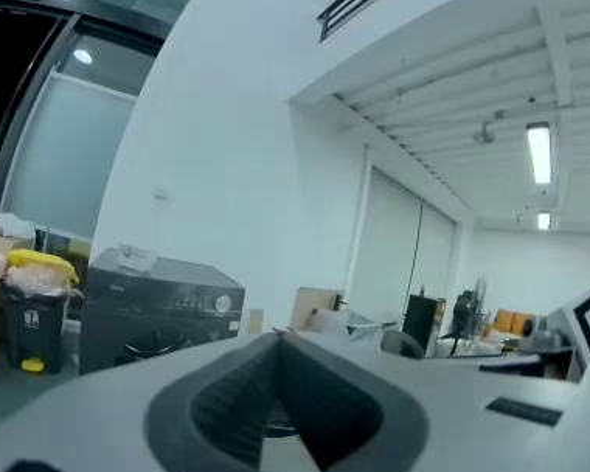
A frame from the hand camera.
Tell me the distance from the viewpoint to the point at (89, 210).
140.7 cm

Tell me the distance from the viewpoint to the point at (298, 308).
214.8 cm

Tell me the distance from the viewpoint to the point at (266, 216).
189.3 cm

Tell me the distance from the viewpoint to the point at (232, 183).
170.5 cm

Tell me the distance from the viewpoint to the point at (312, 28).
201.9 cm

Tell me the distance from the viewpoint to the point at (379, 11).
113.7 cm

